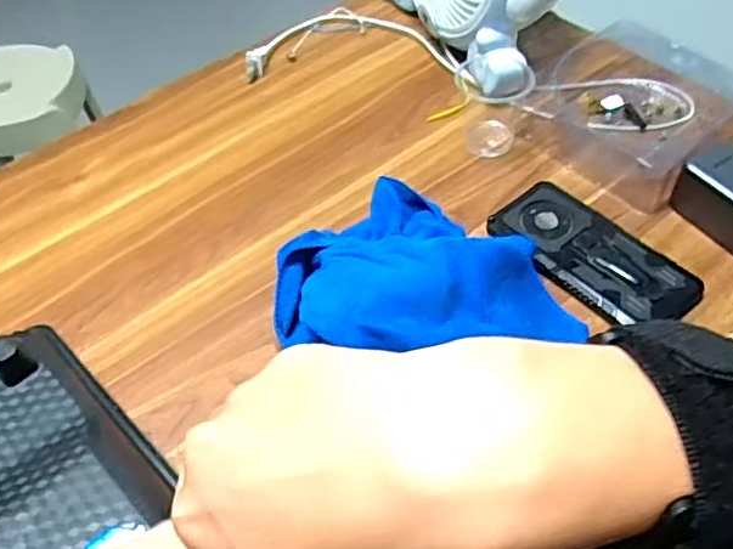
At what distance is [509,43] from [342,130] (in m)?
0.19

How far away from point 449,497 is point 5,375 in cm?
41.3

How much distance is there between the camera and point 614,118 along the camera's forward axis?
2.262ft

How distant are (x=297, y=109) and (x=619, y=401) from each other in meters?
0.59

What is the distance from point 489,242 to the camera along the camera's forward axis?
50.7cm

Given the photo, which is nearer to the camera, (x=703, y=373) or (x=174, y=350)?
(x=703, y=373)

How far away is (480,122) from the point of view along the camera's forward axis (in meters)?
0.69

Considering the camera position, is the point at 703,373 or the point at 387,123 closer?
the point at 703,373

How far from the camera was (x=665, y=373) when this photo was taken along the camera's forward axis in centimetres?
17.7

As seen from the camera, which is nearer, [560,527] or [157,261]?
[560,527]

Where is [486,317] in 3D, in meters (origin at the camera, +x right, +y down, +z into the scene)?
(0.088, 0.031, 0.502)

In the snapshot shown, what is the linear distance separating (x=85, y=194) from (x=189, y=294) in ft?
0.58

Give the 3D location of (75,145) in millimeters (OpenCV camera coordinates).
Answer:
(-292, -130, 699)

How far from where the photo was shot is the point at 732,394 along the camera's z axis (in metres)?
0.17

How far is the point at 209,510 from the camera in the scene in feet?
0.65

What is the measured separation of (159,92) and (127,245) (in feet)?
0.75

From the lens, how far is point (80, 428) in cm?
44.9

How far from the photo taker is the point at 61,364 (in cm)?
49.5

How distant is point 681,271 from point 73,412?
461mm

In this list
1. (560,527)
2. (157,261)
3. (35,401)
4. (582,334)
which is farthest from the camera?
(157,261)

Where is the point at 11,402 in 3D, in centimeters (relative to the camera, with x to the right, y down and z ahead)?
(-23.7, 8.6, 46.5)

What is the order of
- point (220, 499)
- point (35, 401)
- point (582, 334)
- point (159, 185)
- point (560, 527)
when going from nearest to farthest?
point (560, 527), point (220, 499), point (35, 401), point (582, 334), point (159, 185)

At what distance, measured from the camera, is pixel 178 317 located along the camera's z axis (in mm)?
558
